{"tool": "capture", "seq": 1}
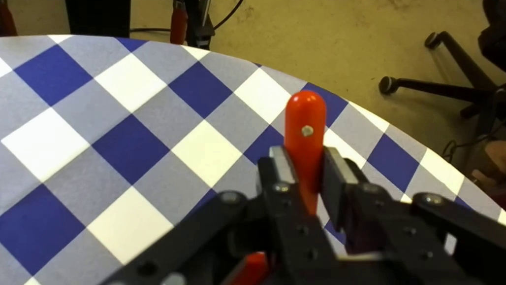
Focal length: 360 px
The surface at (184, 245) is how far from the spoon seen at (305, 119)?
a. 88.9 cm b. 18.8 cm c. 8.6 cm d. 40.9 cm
c

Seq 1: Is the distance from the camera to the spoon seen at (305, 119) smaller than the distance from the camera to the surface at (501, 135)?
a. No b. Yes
b

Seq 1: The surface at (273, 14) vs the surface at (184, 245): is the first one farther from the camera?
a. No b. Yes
b

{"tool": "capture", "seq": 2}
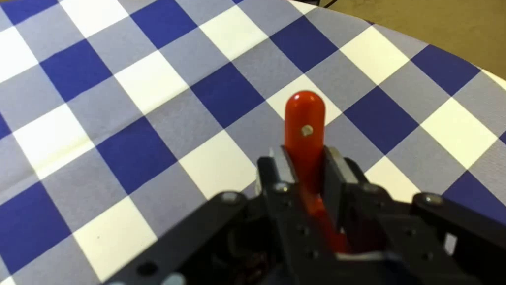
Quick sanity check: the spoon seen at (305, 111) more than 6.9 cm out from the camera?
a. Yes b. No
a

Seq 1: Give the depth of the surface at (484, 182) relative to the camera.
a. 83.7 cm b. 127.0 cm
b

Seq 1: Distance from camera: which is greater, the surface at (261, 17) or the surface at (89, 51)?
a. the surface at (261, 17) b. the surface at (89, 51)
a

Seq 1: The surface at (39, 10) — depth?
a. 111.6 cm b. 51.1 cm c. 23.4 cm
a

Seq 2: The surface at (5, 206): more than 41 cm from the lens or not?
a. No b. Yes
a

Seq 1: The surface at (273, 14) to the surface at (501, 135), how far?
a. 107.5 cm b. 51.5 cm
a

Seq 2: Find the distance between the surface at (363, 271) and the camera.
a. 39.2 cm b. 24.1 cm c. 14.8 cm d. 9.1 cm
d

